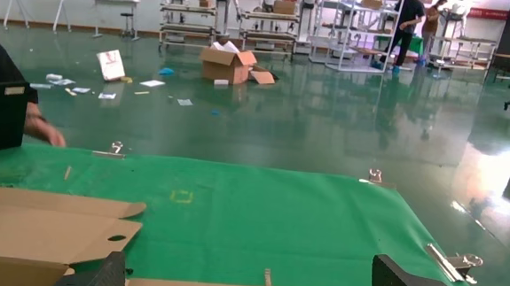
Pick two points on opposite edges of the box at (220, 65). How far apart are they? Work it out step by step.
Physical size ~ 58.4 cm
Endpoints: (202, 64), (248, 68)
Apparent size = sqrt((248 - 202)**2 + (68 - 64)**2) = 46 px
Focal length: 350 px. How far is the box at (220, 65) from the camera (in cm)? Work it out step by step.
Distance = focal length * physical size / apparent size = 350 * 58.4 / 46 = 444.3 cm
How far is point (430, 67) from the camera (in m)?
6.311
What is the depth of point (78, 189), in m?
0.637
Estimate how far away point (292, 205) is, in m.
0.647
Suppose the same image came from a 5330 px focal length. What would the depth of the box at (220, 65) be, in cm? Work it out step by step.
Distance = focal length * physical size / apparent size = 5330 * 58.4 / 46 = 6766.8 cm
